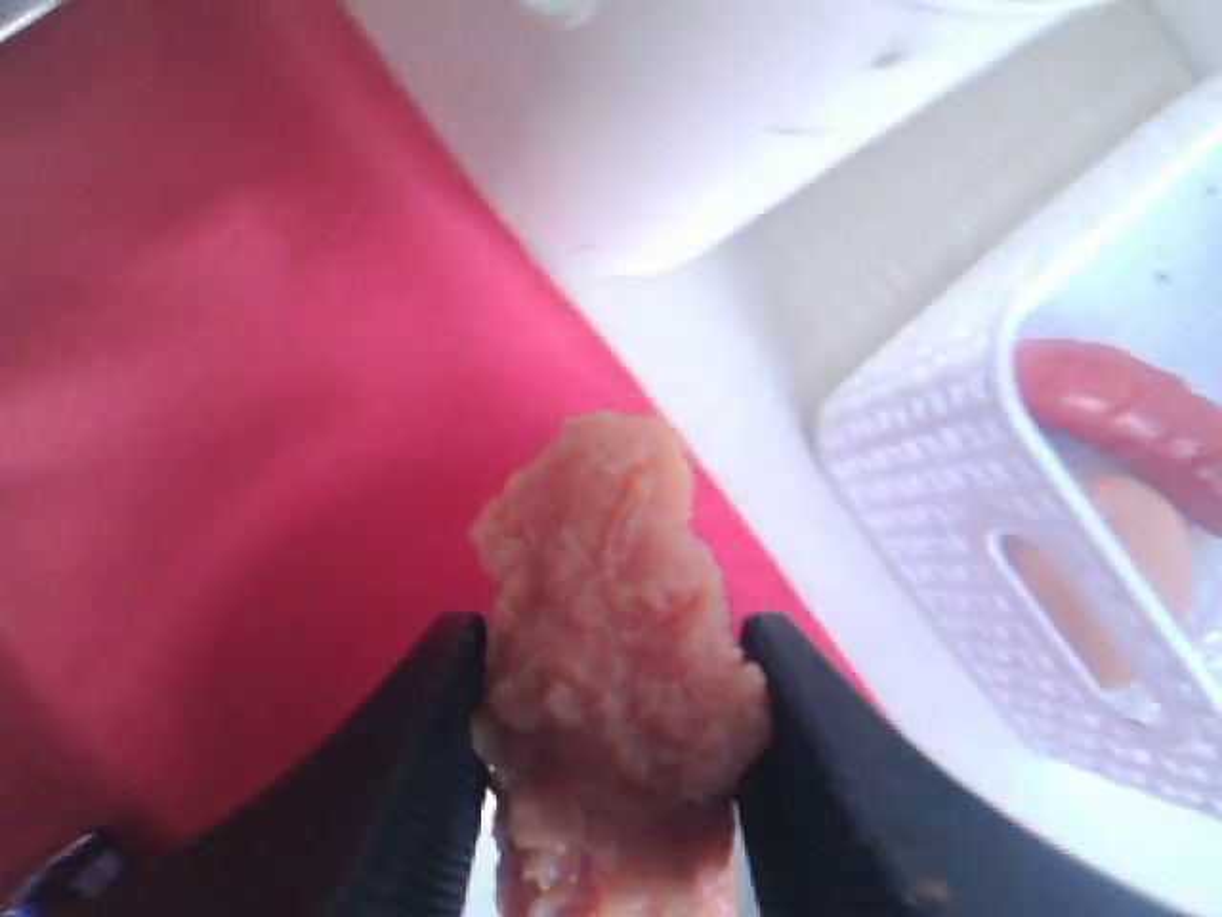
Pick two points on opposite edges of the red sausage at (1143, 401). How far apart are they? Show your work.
Real span ≈ 2.6 cm
Opposite edges: (1111, 453), (1163, 370)
Span in pixels = √((1163 - 1111)² + (453 - 370)²) = 98 px
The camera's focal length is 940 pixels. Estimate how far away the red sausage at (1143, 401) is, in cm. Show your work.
Depth = focal length · real span / span in pixels = 940 · 2.6 / 98 = 24.9 cm
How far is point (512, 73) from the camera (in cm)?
17.7
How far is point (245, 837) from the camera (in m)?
0.070
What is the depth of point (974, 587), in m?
0.230
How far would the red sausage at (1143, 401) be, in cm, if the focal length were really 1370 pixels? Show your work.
Depth = focal length · real span / span in pixels = 1370 · 2.6 / 98 = 36.3 cm
